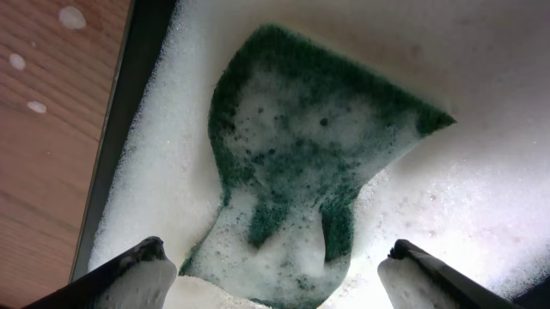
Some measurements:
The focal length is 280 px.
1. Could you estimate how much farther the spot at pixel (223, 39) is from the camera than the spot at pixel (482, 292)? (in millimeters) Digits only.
45
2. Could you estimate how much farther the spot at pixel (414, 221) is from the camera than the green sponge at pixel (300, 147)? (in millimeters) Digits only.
23
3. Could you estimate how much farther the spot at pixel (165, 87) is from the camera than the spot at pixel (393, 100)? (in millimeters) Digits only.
21
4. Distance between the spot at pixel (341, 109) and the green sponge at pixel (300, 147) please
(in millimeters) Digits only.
21
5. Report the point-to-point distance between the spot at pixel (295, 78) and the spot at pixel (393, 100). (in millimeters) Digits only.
35
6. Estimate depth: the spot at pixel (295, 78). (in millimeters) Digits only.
97
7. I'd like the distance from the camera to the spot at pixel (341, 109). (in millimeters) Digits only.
100
